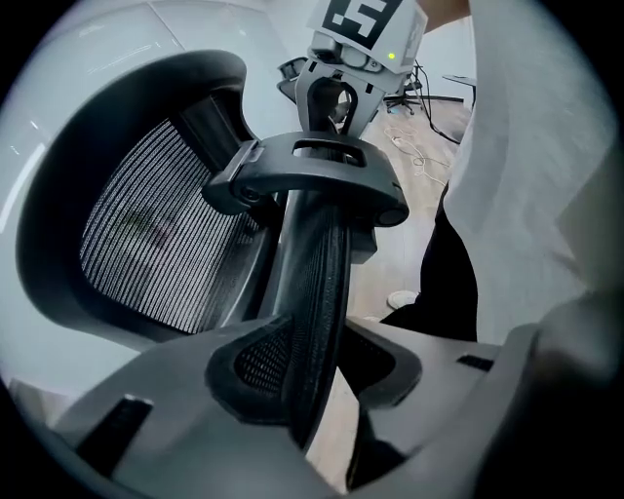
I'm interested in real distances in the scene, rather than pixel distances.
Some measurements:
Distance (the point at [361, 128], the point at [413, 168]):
136.1cm
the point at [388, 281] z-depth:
77.7cm
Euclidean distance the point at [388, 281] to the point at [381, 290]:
7.0cm
